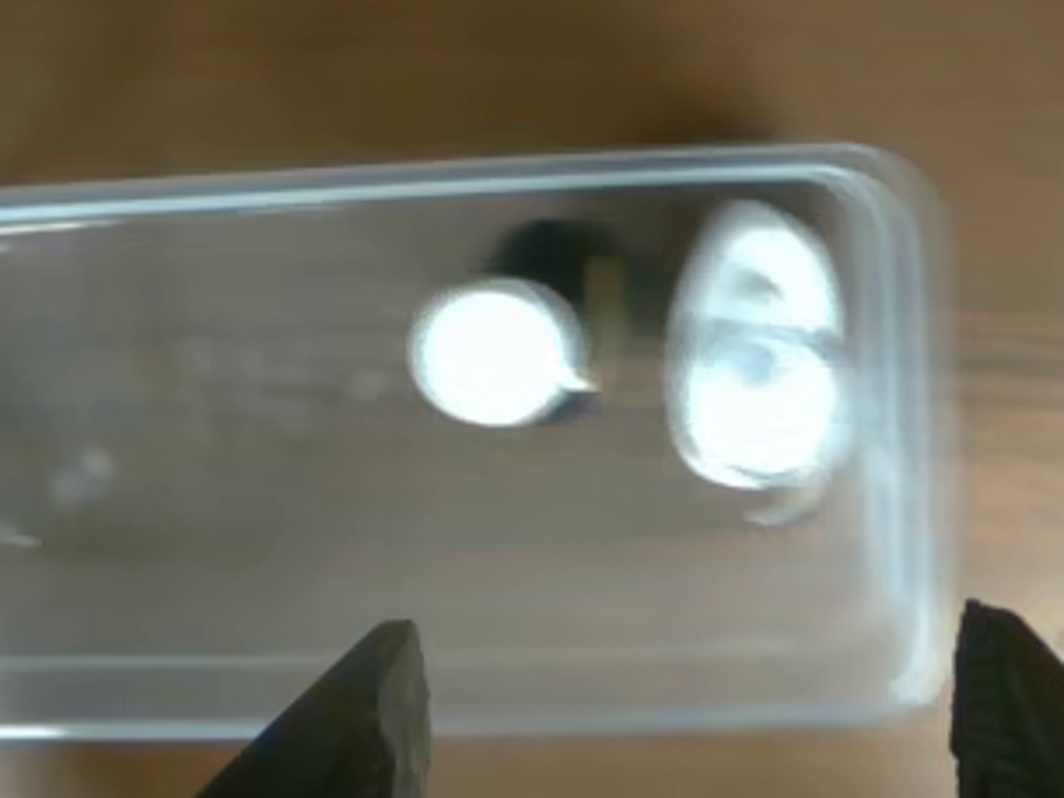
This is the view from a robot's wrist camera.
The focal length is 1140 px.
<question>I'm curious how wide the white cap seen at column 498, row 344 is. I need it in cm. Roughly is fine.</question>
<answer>about 4 cm</answer>
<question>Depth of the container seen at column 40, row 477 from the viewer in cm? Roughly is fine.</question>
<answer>about 37 cm</answer>
